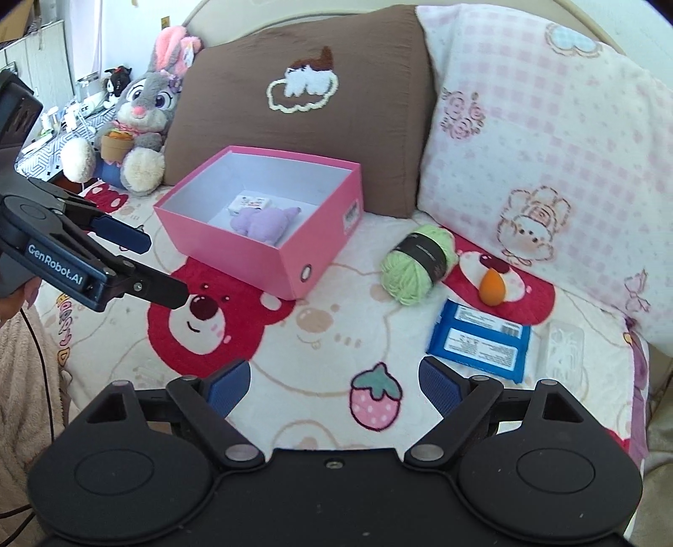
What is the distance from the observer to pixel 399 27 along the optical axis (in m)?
0.330

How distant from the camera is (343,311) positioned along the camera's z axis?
1.363 ft

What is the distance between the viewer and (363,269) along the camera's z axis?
45.8 cm

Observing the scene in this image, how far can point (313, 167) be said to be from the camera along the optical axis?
487 mm

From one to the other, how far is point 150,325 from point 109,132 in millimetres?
539

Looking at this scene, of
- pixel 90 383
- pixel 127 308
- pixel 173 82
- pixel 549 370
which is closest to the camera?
pixel 549 370

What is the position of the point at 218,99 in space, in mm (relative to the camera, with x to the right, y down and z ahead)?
(-243, -404, 540)

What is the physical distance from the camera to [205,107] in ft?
1.839

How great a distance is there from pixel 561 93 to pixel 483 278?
0.930ft

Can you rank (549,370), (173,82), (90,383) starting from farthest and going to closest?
(173,82)
(90,383)
(549,370)

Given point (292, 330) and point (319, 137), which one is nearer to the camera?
point (292, 330)

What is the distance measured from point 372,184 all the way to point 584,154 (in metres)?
0.334

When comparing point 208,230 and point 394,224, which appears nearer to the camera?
point 208,230

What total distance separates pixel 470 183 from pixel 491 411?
0.417 metres

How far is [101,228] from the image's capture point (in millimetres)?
193

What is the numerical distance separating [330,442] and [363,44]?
0.536 meters

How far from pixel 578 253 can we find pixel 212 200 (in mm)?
640

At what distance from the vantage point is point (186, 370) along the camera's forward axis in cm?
36.7

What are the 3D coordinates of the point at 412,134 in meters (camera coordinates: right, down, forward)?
(0.123, -0.242, 0.433)

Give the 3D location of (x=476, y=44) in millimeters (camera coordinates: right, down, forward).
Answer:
(186, -321, 281)

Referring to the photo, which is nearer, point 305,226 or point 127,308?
point 305,226

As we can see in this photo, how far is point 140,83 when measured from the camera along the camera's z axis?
57.3 centimetres

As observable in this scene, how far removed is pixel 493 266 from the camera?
43.9cm
